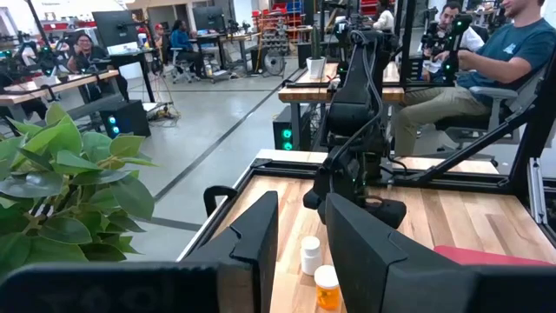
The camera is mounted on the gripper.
Checking the white cap near (325, 273) against the plant near (72, 196), the one nearer my gripper is the plant.
